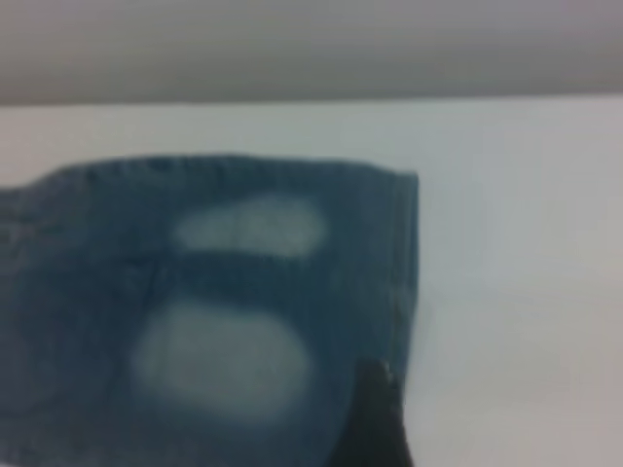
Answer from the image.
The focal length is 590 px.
Euclidean distance the surface at 184,345 to the surface at 504,254: 32.2 cm
dist the surface at 193,260 to the surface at 389,220: 20.4 cm
the surface at 504,254 depth value: 59.0 cm
less depth (the surface at 439,31 vs the surface at 193,260): the surface at 193,260
depth reading for the surface at 389,220: 61.1 cm
the surface at 184,345 camera range: 53.8 cm
farther from lens, the surface at 189,178 or the surface at 171,16: the surface at 171,16
range the surface at 439,31 to the surface at 171,16: 34.5 cm
